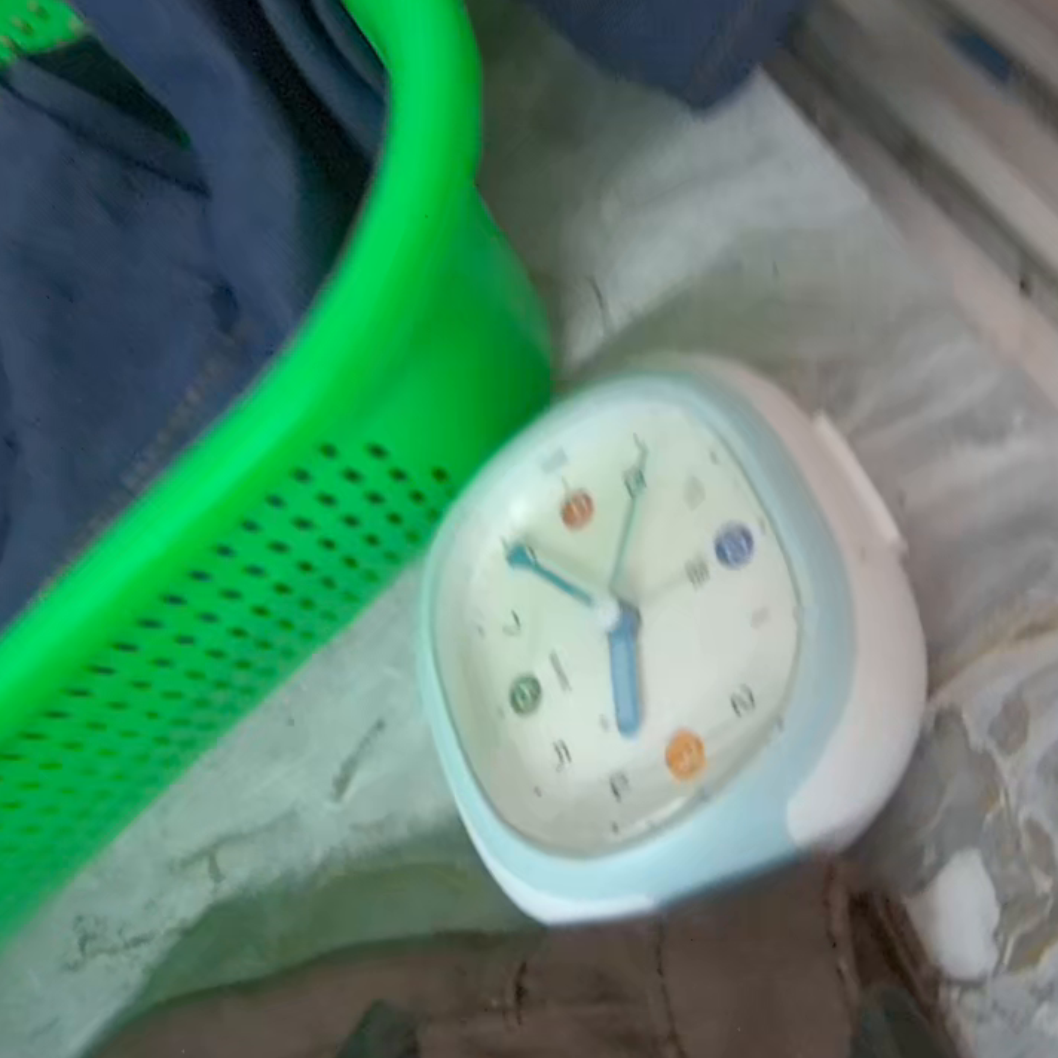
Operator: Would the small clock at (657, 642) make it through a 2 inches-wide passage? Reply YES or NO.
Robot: NO.
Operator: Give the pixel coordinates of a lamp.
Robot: Can't see any lamp.
